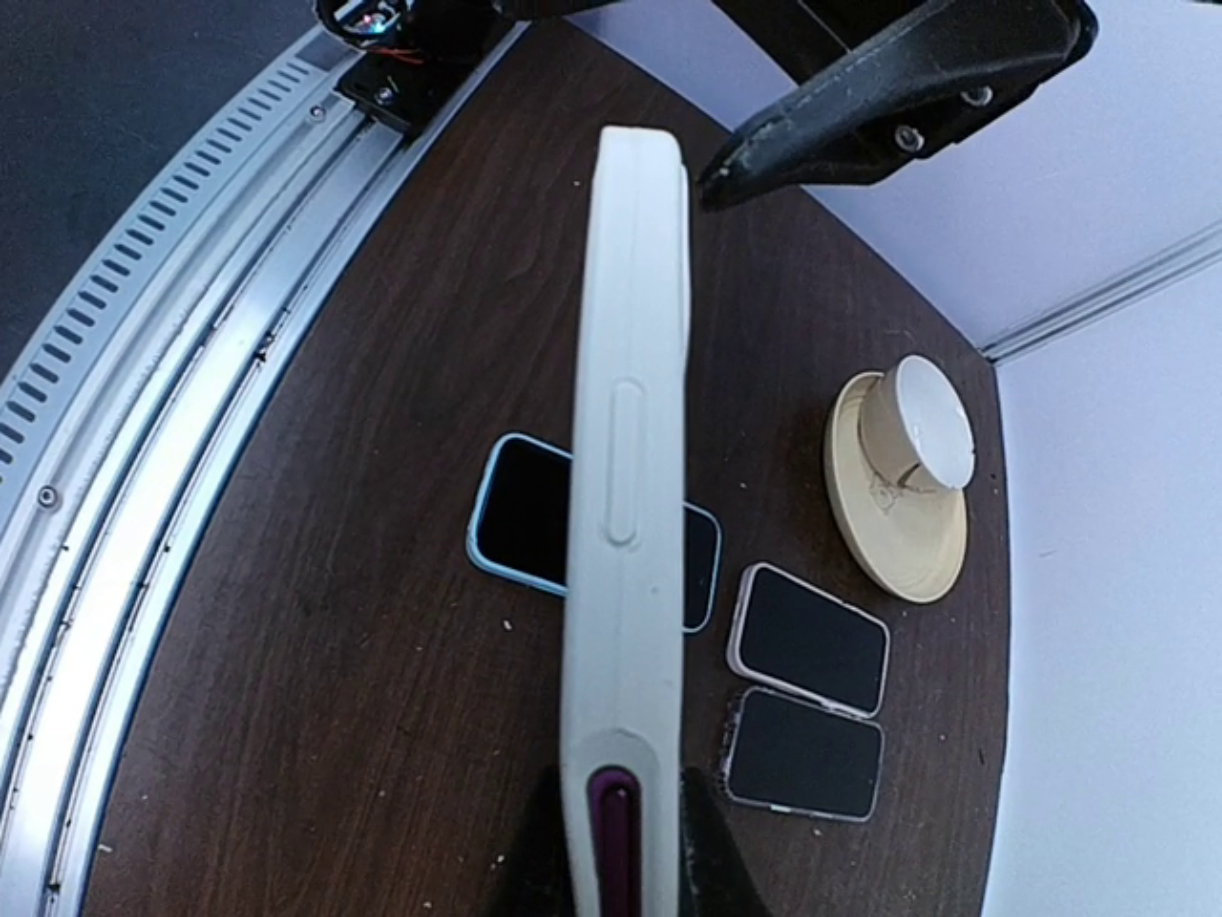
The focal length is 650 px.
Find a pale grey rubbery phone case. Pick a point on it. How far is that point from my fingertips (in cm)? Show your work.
Where the fingertips would meet: pixel (630, 800), depth ≈ 9.2 cm
Pale grey rubbery phone case: pixel (621, 692), depth ≈ 5.9 cm
Ahead = object depth - fingertip depth = 5.9 - 9.2 = -3.3 cm
Right of the fingertips ≈ -0.2 cm
Down from the fingertips ≈ -3.2 cm
Straight-line distance = √(ahead² + right² + down²) = √((-3.3)² + (-0.2)² + (-3.2)²) = 4.6 cm
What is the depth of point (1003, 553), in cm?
63.4
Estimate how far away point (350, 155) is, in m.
0.347
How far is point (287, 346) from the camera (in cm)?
29.7
